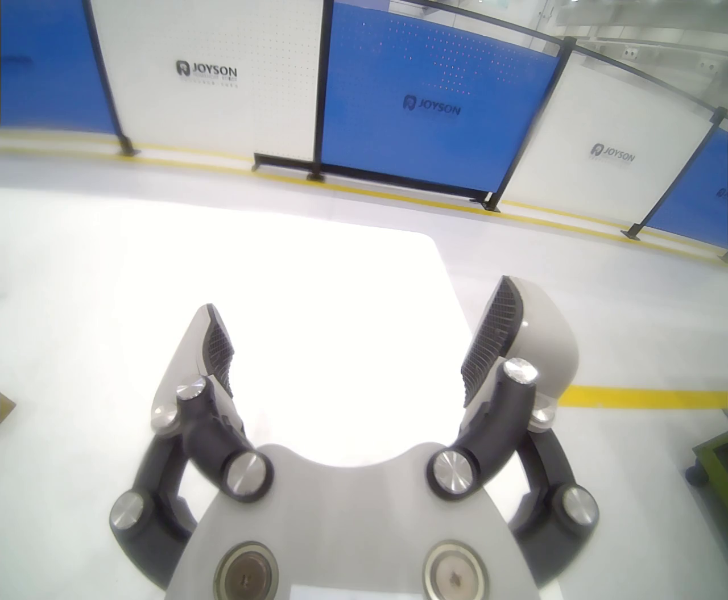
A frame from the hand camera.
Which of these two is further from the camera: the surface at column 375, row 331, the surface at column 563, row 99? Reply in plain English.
From the camera's viewpoint, the farther of the surface at column 375, row 331 and the surface at column 563, row 99 is the surface at column 563, row 99.

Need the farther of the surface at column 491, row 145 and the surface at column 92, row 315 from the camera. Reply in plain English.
Checking the surface at column 491, row 145 against the surface at column 92, row 315, the farther from the camera turns out to be the surface at column 491, row 145.

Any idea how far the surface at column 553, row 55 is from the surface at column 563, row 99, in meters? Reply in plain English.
The distance from the surface at column 553, row 55 to the surface at column 563, row 99 is 0.28 m.

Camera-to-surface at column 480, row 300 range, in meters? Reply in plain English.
In this image, the depth of the surface at column 480, row 300 is roughly 1.43 m.

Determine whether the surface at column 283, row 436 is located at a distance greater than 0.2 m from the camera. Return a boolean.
True

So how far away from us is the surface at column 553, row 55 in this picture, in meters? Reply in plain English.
The range from the camera to the surface at column 553, row 55 is 1.57 m.

